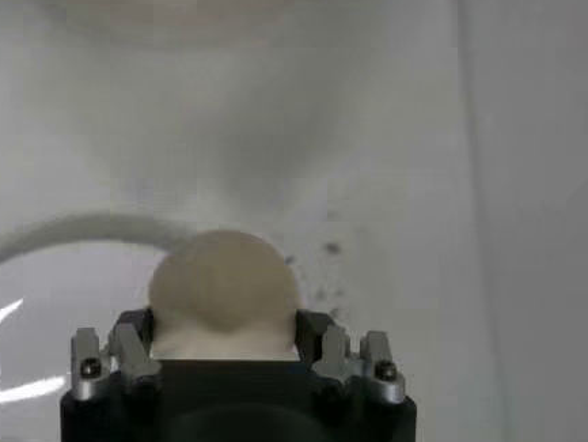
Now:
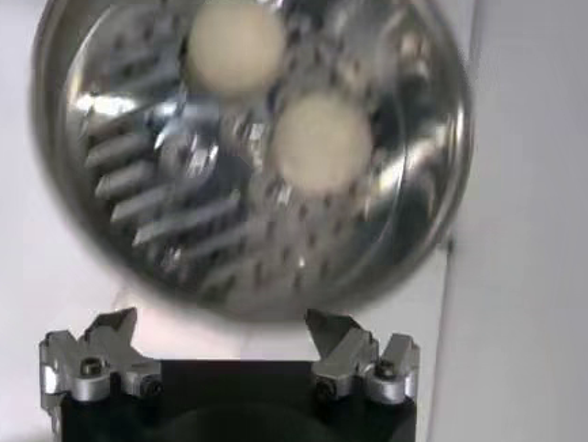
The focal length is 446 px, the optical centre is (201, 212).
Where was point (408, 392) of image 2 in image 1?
on the gripper
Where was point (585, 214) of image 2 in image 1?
out of view
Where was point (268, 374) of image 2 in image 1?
on the gripper
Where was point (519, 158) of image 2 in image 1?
out of view
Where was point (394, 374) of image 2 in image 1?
on the gripper
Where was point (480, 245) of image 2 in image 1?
out of view
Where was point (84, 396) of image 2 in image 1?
on the gripper
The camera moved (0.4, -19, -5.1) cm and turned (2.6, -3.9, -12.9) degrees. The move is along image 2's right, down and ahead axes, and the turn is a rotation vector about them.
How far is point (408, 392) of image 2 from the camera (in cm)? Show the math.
Same point in image 1: it moves with the camera, so can't triangulate
Estimated depth ≈ 15.1 cm
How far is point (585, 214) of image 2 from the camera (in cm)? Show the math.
Same point in image 1: out of view, so can't triangulate
Estimated depth ≈ 55.7 cm
